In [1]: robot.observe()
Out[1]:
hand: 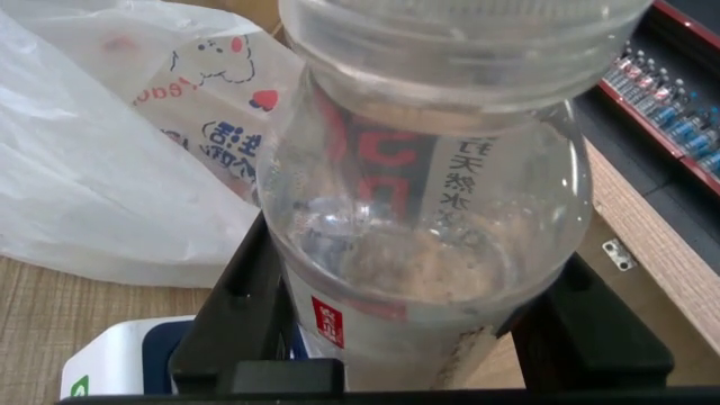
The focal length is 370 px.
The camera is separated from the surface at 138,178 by 177 millimeters.
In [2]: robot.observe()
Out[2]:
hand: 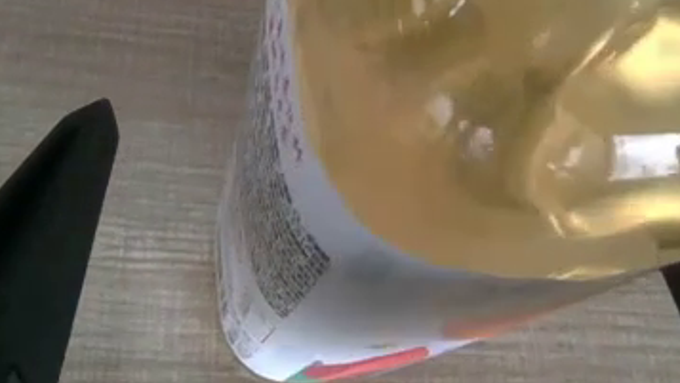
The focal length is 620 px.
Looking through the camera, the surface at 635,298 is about 219 millimeters away.
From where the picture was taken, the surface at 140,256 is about 174 millimeters away.
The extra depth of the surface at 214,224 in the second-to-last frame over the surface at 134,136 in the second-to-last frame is 36 millimeters.
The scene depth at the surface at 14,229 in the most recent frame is 83 millimeters.
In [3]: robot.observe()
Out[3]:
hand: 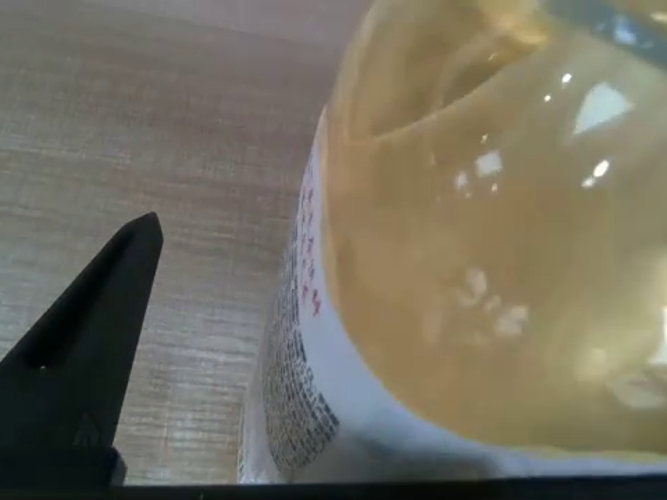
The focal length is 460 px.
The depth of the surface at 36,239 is 161 millimeters.
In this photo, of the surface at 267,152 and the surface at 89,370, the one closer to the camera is the surface at 89,370.
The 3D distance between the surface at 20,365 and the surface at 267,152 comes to 152 millimeters.
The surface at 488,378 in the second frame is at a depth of 192 millimeters.
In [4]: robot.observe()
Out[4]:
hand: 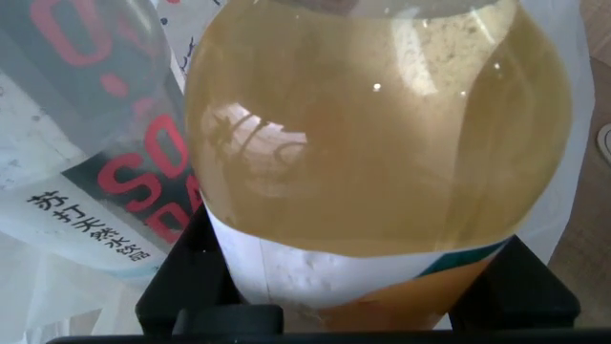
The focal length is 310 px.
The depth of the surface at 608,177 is 201 millimeters.
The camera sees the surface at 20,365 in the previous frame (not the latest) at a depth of 69 millimeters.
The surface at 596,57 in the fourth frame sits 263 millimeters from the camera.
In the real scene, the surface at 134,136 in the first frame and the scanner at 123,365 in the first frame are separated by 102 millimeters, point to point.
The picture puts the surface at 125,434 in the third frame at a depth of 139 millimeters.
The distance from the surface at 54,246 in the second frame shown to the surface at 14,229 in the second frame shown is 7 millimeters.
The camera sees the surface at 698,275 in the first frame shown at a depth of 214 millimeters.
